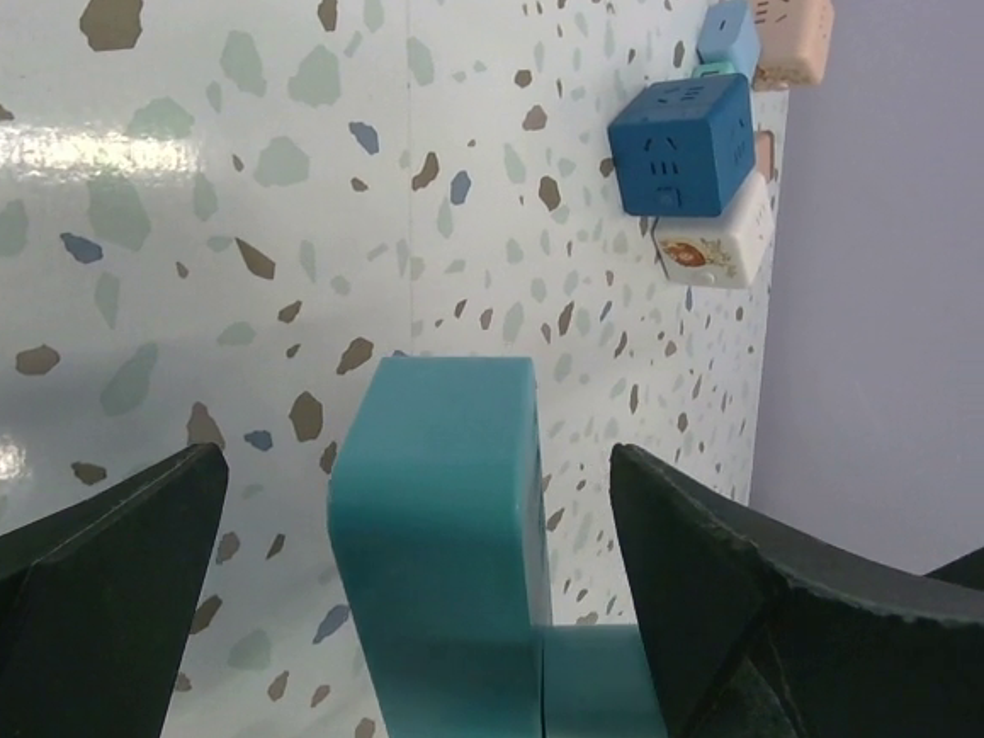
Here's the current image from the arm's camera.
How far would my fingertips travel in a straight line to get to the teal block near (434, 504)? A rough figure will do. 5 centimeters
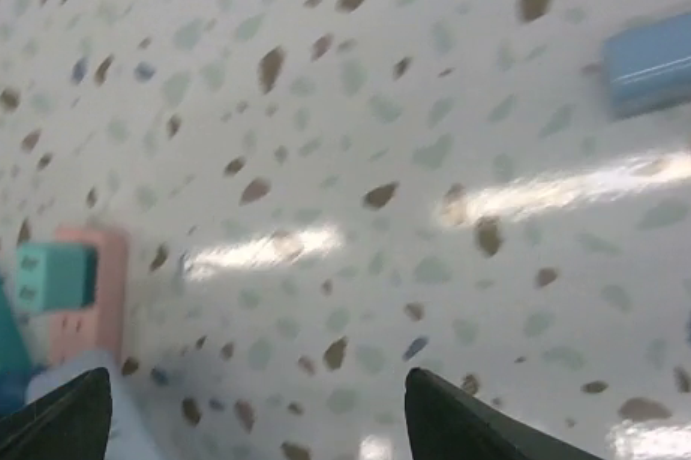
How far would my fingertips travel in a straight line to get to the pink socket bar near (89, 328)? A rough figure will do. 26 centimeters
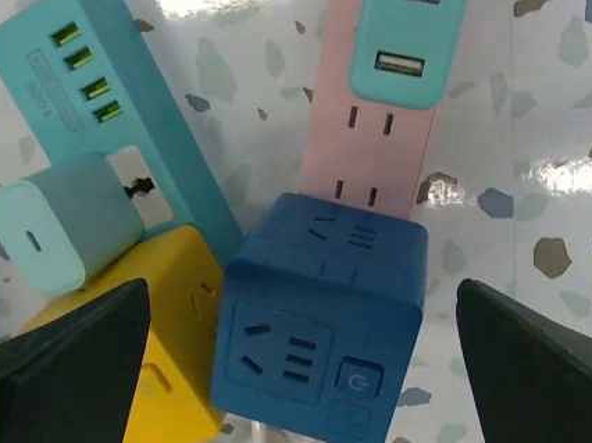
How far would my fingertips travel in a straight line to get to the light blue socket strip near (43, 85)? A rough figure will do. 14 centimeters
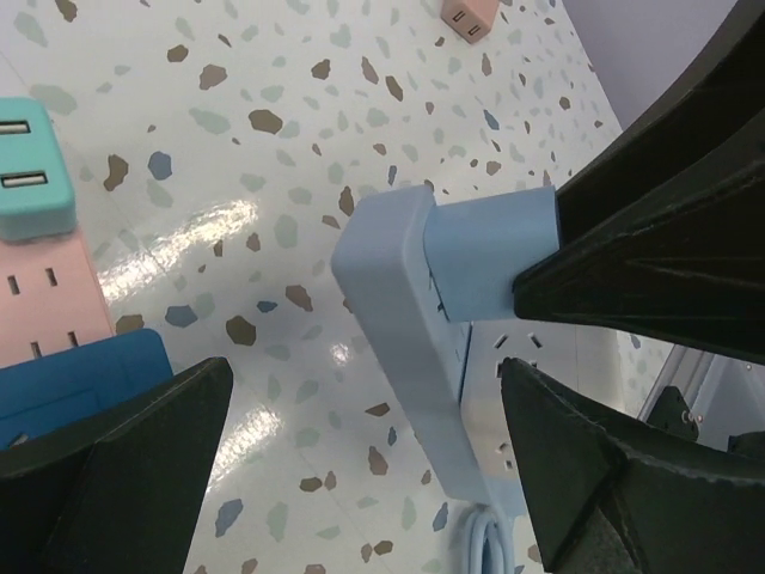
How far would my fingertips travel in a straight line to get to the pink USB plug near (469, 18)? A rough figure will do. 35 centimeters
